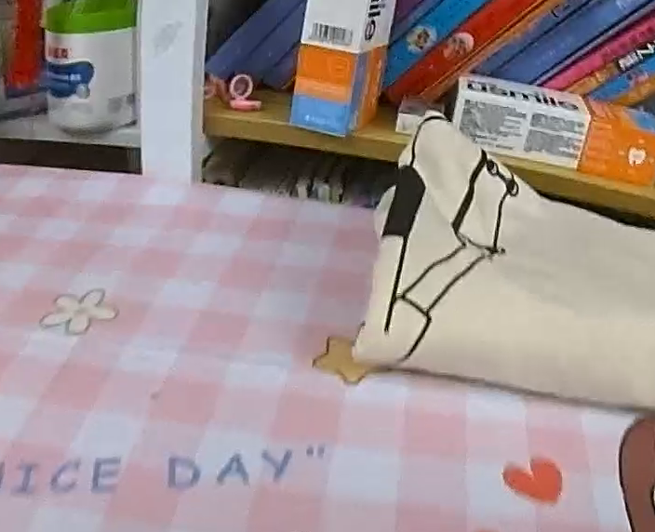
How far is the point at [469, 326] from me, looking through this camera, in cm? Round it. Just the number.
28

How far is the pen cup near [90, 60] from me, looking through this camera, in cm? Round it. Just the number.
50

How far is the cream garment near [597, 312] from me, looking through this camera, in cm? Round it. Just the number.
28

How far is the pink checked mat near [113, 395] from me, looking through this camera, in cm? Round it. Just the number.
28

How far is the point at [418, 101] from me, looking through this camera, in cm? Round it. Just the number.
48

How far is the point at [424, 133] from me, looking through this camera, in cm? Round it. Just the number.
37

